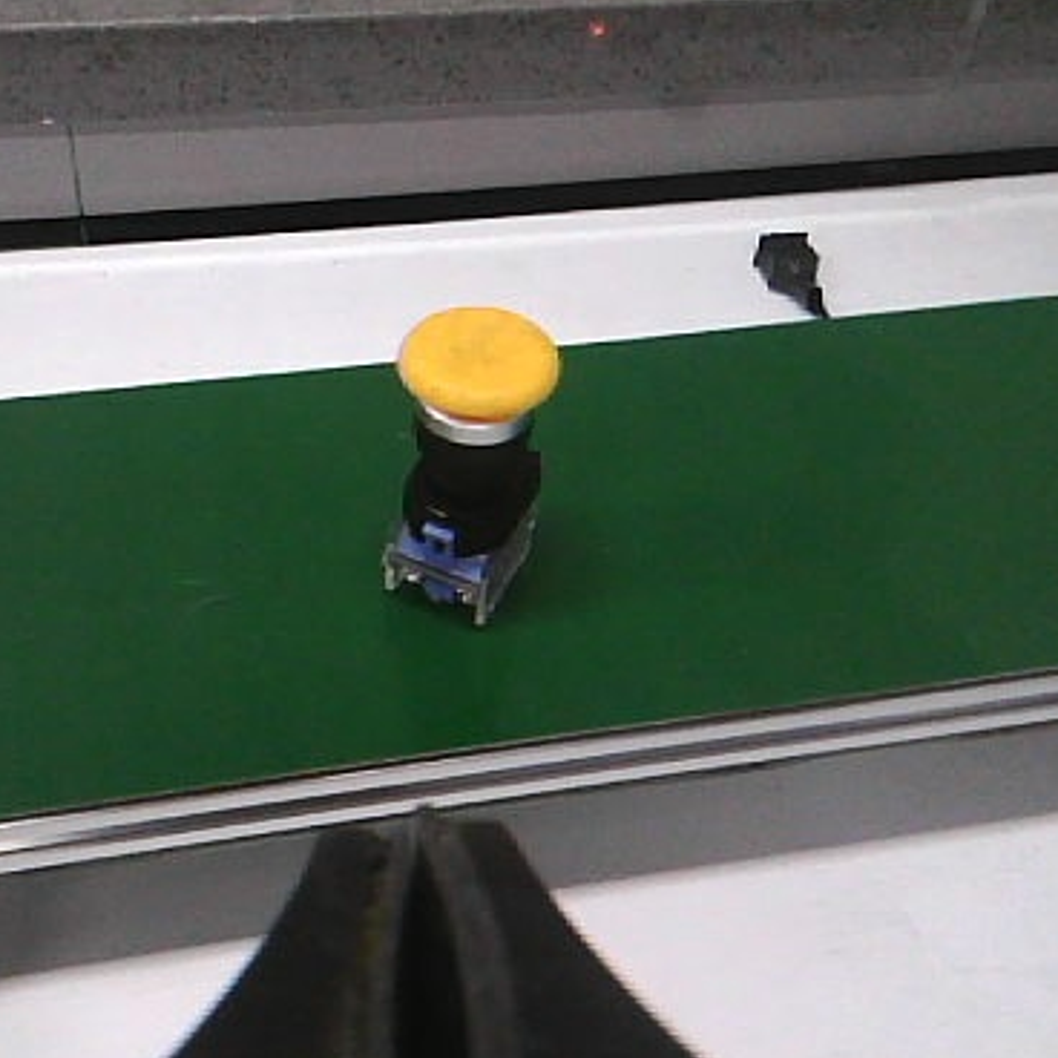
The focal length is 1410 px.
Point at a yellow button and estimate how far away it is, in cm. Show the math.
Pixel: (475, 363)
Edges: (398, 365), (559, 365)
Size in pixels = 559 − 398 = 161 px
True size ≈ 3.6 cm
Distance = focal length × true size / size in pixels = 1410 × 3.6 / 161 = 31.5 cm
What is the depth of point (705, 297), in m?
0.584
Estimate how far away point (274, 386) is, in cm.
42.8
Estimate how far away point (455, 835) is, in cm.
11.4
